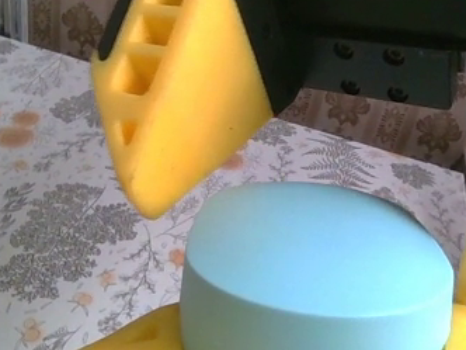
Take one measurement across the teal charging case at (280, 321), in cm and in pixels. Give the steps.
True span ≈ 3.5 cm
Endpoints: (182, 311), (447, 338)
Span in the image = √((447 − 182)² + (338 − 311)²) = 266 px
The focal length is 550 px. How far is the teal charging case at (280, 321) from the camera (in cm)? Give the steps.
Depth = focal length × true span ÷ span in the image = 550 × 3.5 ÷ 266 = 7.2 cm
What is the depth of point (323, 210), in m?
0.088
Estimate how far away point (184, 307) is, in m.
0.073
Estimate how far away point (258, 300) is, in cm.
6.4
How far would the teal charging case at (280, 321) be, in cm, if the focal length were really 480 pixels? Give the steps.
Depth = focal length × true span ÷ span in the image = 480 × 3.5 ÷ 266 = 6.3 cm
